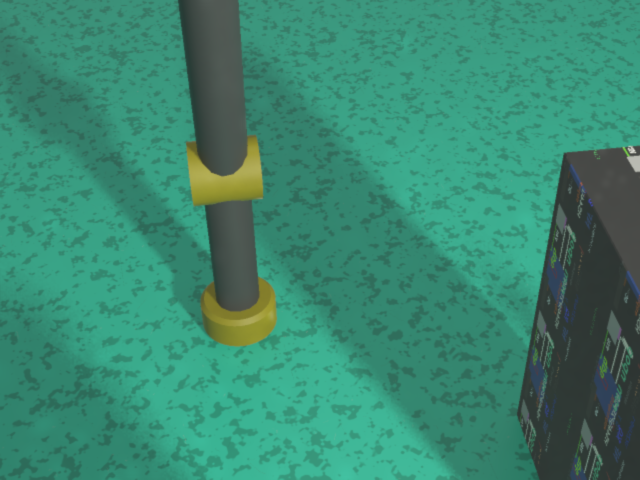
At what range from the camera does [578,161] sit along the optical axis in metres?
0.661

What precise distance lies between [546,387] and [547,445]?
0.161 ft

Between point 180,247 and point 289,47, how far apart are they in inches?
16.51

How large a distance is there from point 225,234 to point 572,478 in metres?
0.345

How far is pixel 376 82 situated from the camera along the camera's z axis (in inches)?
49.75

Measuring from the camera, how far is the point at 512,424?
0.848 meters

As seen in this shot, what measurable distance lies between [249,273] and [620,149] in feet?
1.167

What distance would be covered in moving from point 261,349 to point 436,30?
62.9 centimetres

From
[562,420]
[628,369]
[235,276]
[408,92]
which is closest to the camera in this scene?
[628,369]

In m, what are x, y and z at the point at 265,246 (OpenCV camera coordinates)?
(-0.057, 0.007, 1.028)

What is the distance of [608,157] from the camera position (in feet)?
2.177

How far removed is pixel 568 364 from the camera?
70.3 cm

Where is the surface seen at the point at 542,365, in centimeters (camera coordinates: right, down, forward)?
(17.3, 9.8, 76.6)

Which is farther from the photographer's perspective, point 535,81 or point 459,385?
point 535,81

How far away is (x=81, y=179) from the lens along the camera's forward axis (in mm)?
1121

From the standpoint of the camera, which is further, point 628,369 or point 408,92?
point 408,92

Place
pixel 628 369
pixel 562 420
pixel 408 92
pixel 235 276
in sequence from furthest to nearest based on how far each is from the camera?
pixel 408 92, pixel 235 276, pixel 562 420, pixel 628 369

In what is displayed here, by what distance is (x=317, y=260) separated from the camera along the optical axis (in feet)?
3.315

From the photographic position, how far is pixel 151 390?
884 mm

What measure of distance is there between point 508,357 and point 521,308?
67mm

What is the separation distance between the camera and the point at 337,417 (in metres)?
0.857

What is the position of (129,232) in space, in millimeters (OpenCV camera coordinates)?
(-203, -8, 1049)
